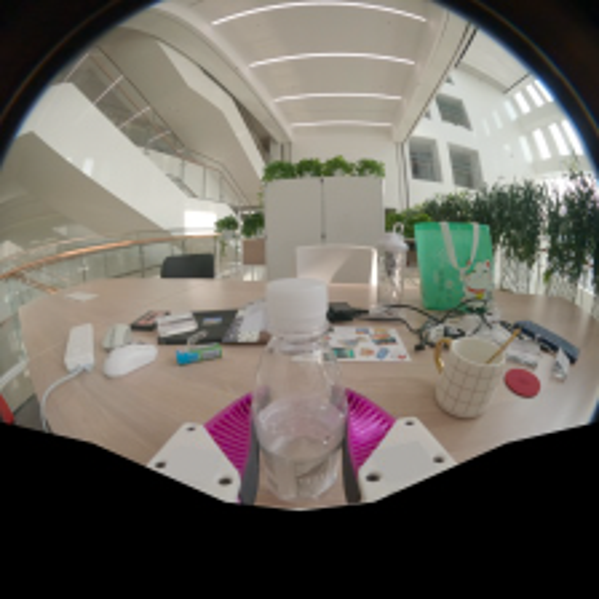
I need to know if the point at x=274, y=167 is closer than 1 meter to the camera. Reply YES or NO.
NO.
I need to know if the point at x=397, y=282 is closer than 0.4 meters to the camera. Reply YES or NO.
NO.
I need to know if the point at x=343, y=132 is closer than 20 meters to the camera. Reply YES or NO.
YES.
